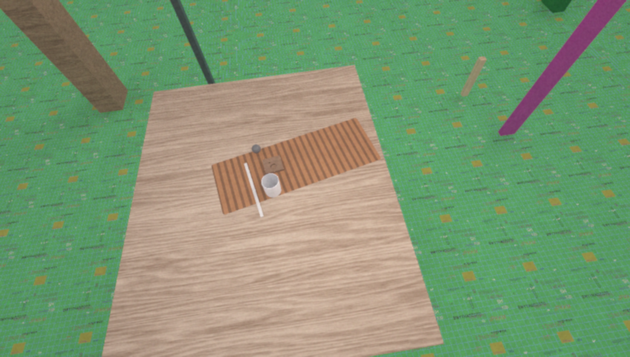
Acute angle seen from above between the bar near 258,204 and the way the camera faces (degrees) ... 17
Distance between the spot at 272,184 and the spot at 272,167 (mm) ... 74
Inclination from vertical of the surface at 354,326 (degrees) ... 90
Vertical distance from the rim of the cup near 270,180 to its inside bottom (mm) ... 67
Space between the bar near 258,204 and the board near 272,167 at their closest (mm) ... 55
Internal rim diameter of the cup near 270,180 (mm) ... 58
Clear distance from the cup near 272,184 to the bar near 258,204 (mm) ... 33
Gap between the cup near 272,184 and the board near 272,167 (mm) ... 43
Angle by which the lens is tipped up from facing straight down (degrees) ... 31
